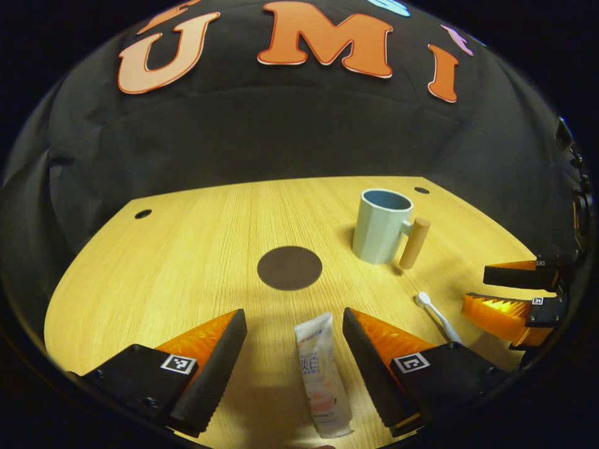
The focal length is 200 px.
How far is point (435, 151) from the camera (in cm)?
56.5
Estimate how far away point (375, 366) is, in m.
0.071
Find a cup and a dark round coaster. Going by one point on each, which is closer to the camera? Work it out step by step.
Cup: pixel (377, 220), depth ≈ 23.8 cm
Dark round coaster: pixel (291, 265), depth ≈ 26.9 cm
Comparison: 23.8 < 26.9
Closer: cup
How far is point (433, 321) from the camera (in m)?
0.174
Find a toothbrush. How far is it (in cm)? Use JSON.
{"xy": [424, 301], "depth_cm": 19.3}
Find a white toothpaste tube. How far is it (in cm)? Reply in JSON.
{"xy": [319, 335], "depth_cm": 16.7}
